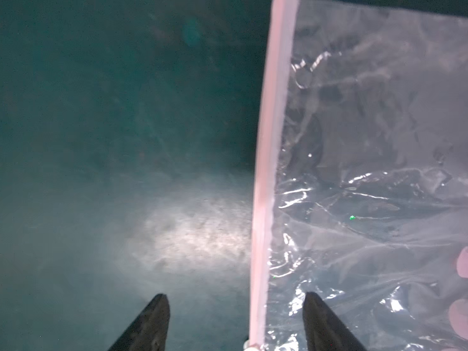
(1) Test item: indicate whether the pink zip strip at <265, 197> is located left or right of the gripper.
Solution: Right
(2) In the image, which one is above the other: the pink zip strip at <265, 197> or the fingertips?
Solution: The pink zip strip at <265, 197>
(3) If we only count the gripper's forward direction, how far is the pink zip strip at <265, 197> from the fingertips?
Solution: About 72 millimeters
